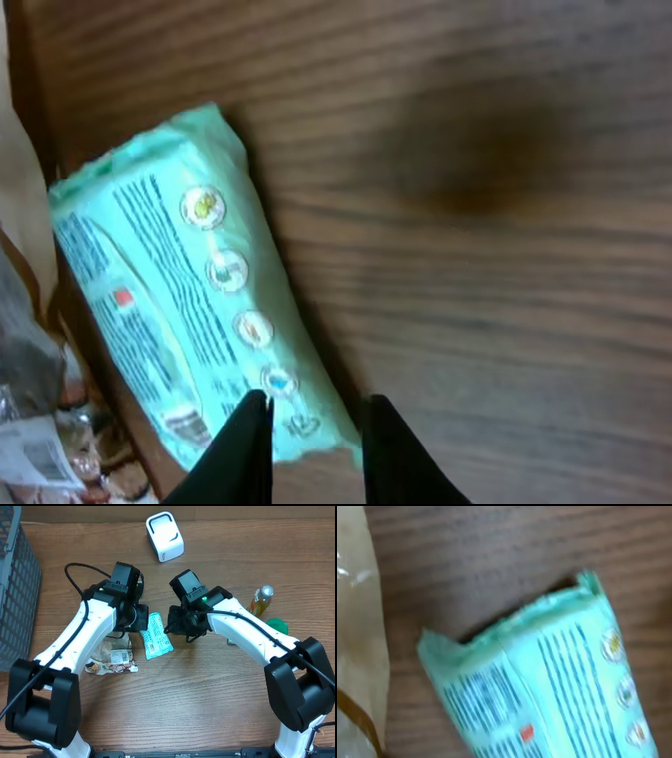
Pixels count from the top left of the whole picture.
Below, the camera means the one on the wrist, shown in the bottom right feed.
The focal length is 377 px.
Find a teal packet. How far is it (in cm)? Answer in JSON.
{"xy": [558, 721], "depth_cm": 14.4}
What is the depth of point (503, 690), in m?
0.134
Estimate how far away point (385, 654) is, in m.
0.143
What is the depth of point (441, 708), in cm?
16.2
